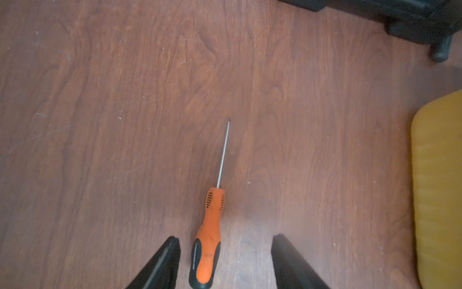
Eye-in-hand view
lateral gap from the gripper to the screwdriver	0.019 m left
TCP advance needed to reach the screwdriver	0.029 m
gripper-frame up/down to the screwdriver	0.049 m down
